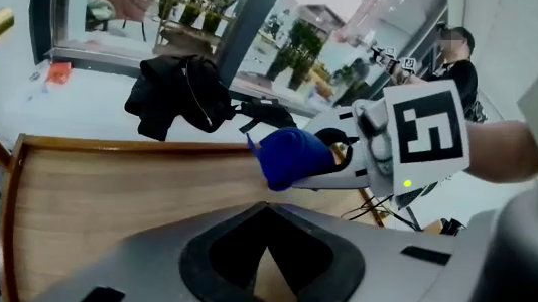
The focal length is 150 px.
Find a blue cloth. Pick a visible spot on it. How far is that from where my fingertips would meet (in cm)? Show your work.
Where the fingertips would meet: pixel (273, 200), depth: about 11.0 cm
Blue cloth: pixel (290, 155), depth: about 14.1 cm
Forward = object depth - fingertip depth = 14.1 - 11.0 = 3.1 cm
Right of the fingertips: about 1.8 cm
Down from the fingertips: about -3.0 cm
Distance = sqrt(forward^2 + right^2 + down^2) = sqrt(3.1^2 + 1.8^2 + (-3.0)^2) = 4.7 cm
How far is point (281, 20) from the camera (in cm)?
67.1
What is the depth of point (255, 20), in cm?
52.1
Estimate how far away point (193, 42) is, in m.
0.62
